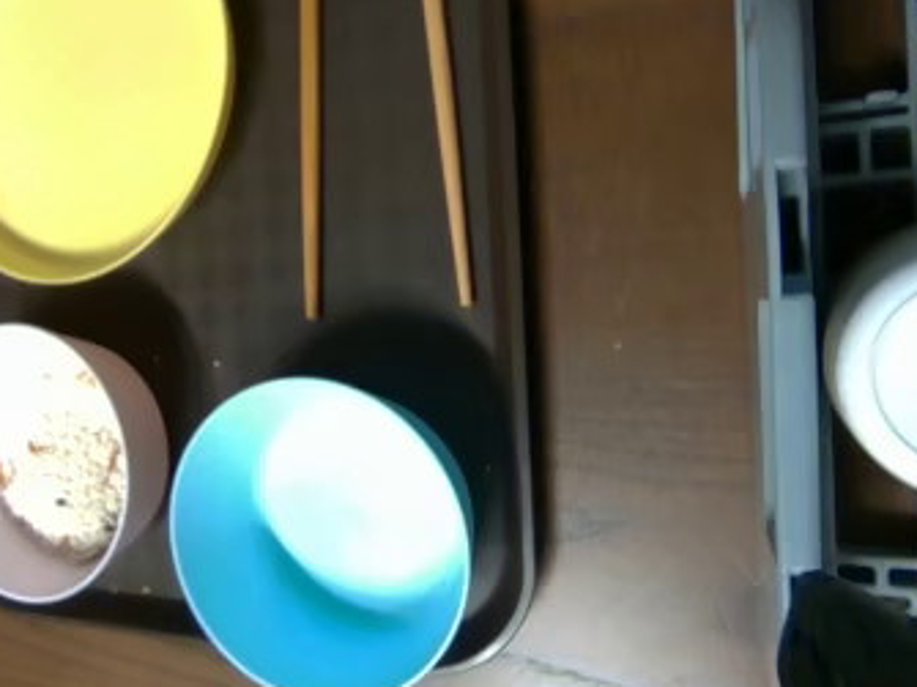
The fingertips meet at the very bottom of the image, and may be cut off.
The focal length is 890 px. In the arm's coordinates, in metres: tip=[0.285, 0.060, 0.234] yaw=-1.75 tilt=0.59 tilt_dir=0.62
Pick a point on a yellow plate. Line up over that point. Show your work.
Yellow plate: at (72, 56)
Going straight down, the gripper lands at: (628, 414)
Offset right in the picture ≈ -0.245 m
Offset up in the picture ≈ 0.151 m
Picture right, in the arm's axes = (cos(yaw), sin(yaw)) = (cos(-1.75), sin(-1.75)) = (-0.178, -0.984)
Picture up, in the arm's axes = (-sin(yaw), cos(yaw)) = (0.984, -0.178)
Move = offset right · picture right + offset up · picture up = -0.245 · (-0.178, -0.984) + 0.151 · (0.984, -0.178) = (0.192, 0.214) m
Goal = tip + move = (0.285, 0.060) + (0.192, 0.214) = (0.477, 0.274) m
Distance to move = √(0.192² + 0.214²) = 0.288 m
Already lined up (within 0.02 m)? 0.288 ≥ 0.02, so no
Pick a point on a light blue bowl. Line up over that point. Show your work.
Light blue bowl: at (327, 584)
Going straight down, the gripper lands at: (628, 414)
Offset right in the picture ≈ -0.117 m
Offset up in the picture ≈ -0.077 m
Picture right, in the arm's axes = (cos(yaw), sin(yaw)) = (cos(-1.75), sin(-1.75)) = (-0.178, -0.984)
Picture up, in the arm's axes = (-sin(yaw), cos(yaw)) = (0.984, -0.178)
Move = offset right · picture right + offset up · picture up = -0.117 · (-0.178, -0.984) + (-0.077) · (0.984, -0.178) = (-0.055, 0.129) m
Goal = tip + move = (0.285, 0.060) + (-0.055, 0.129) = (0.230, 0.189) m
Distance to move = √((-0.055)² + 0.129²) = 0.140 m
Already lined up (within 0.02 m)? 0.140 ≥ 0.02, so no
